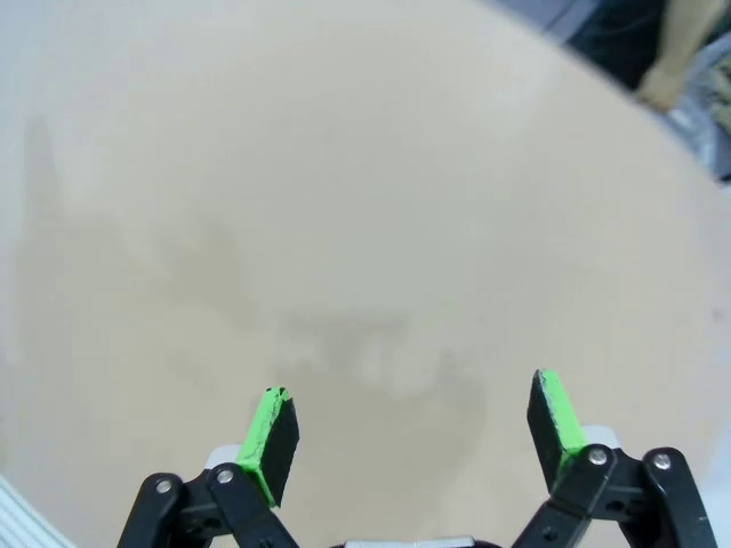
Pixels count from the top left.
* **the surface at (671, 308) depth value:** 350 millimeters
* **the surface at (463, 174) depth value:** 332 millimeters
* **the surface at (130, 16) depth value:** 309 millimeters
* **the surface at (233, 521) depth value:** 73 millimeters
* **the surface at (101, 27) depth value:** 303 millimeters
